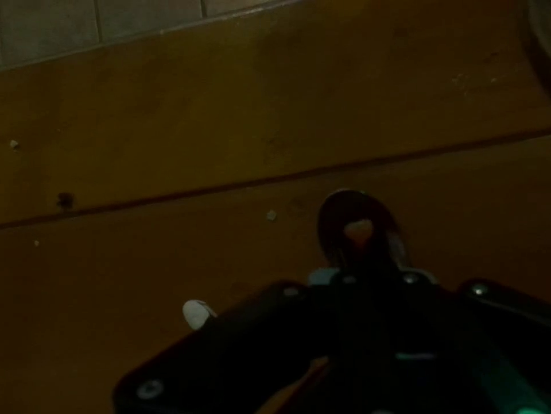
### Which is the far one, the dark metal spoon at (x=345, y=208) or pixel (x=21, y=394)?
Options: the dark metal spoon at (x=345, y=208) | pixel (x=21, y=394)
pixel (x=21, y=394)

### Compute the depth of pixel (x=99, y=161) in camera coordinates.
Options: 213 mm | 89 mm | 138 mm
213 mm

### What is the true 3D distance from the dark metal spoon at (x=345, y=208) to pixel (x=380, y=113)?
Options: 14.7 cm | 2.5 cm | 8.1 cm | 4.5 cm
4.5 cm

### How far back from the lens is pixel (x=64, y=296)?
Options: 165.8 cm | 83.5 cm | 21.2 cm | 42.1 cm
21.2 cm

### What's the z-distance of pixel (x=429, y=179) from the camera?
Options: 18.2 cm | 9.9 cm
18.2 cm

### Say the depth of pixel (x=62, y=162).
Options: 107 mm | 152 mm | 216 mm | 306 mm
216 mm

